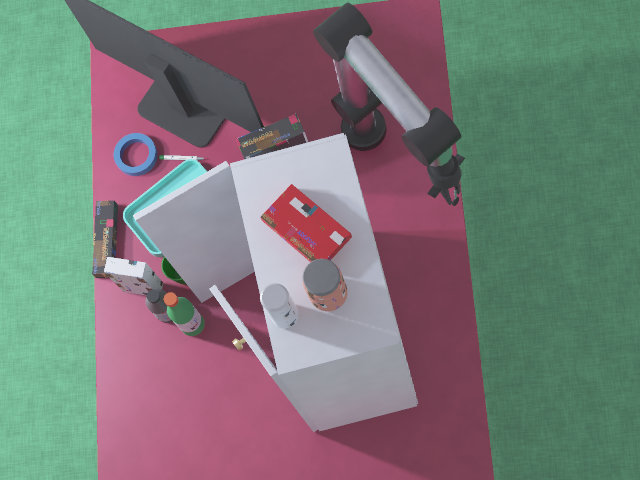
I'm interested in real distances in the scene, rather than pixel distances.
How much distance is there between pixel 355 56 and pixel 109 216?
859mm

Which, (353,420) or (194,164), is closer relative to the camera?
(353,420)

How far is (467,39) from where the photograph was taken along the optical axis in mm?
4257

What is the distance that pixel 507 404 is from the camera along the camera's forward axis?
3.874 m

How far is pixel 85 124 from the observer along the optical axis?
4337mm

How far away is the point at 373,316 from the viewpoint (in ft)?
8.106

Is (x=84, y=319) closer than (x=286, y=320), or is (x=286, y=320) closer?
(x=286, y=320)

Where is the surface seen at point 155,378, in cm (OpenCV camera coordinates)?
(-39.4, 33.2, 313.4)

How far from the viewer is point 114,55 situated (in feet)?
10.820

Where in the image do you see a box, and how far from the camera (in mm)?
(132,276), 3039 mm

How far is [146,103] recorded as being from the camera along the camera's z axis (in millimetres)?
3353

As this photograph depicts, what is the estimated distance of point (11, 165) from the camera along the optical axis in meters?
4.324

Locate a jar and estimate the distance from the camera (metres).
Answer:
[324, 285], 2.380 metres

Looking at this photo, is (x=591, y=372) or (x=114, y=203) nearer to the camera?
(x=114, y=203)

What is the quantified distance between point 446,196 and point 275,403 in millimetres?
638

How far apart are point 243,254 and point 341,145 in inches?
21.93

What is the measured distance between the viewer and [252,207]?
8.431 ft

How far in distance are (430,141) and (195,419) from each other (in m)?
0.909

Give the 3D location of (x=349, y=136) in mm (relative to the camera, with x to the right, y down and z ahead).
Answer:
(73, -255, 3227)
